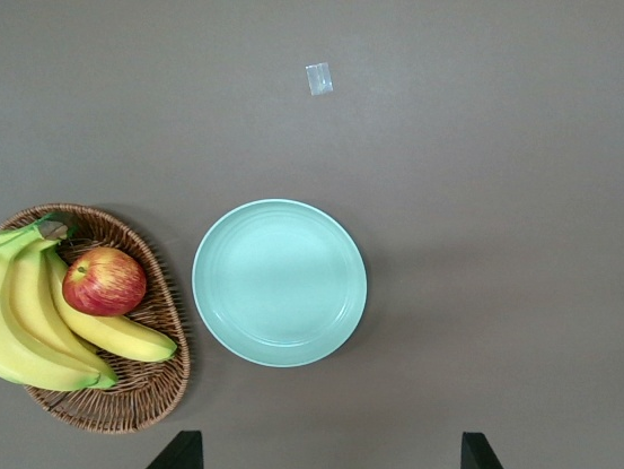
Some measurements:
Operator: Should the camera pan left to bring the apple seen at column 105, row 281 to the centre of the shot?
[1] no
[2] yes
Robot: 2
Operator: If you push the apple seen at column 105, row 281 sideways from its left side, as seen from the camera, does it move toward the gripper or away from the gripper?
[1] toward the gripper
[2] away from the gripper
Robot: 1
